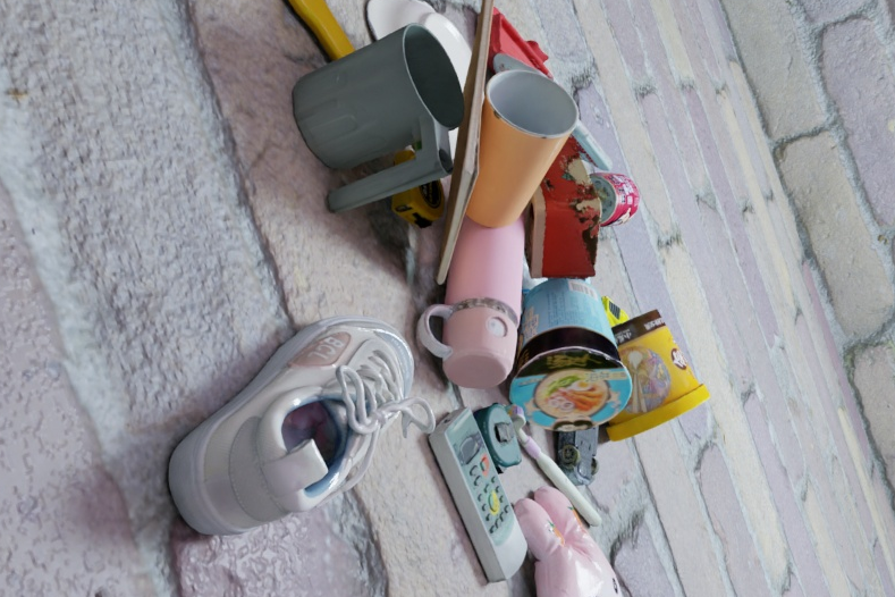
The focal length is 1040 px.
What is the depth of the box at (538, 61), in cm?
119.6
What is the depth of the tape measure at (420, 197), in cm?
87.6
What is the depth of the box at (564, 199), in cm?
101.4
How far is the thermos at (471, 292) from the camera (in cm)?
89.9
